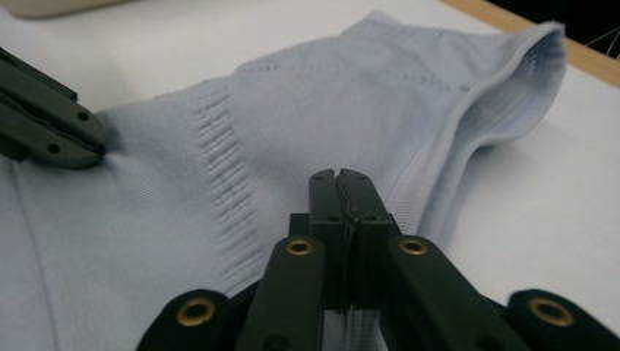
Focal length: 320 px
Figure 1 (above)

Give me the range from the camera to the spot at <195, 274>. I'd estimate 11.3 centimeters.
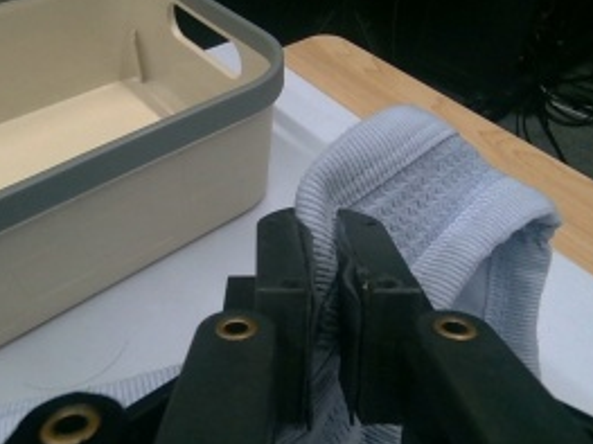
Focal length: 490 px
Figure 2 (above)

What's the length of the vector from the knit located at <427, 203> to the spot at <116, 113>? Somewhere around 28.5 centimeters.
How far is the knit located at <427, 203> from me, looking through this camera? Its depth is about 12.7 centimeters.
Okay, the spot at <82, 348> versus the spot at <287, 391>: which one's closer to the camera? The nearer one is the spot at <287, 391>.
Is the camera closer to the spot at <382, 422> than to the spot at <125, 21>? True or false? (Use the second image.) true
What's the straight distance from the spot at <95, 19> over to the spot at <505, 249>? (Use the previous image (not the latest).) Approximately 33.7 centimeters.
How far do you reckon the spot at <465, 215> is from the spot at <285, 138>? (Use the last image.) That's roughly 22.3 centimeters.
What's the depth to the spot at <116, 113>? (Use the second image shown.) It's 34.8 centimeters away.
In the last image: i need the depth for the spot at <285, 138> Looks like 33.6 centimeters.
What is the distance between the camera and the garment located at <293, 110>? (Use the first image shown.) The garment located at <293, 110> sits about 15.3 centimeters away.
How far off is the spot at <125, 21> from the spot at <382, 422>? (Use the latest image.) About 34.7 centimeters apart.
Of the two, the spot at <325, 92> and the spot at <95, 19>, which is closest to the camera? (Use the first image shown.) The spot at <325, 92> is closer.
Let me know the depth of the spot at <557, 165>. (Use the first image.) About 19.0 centimeters.
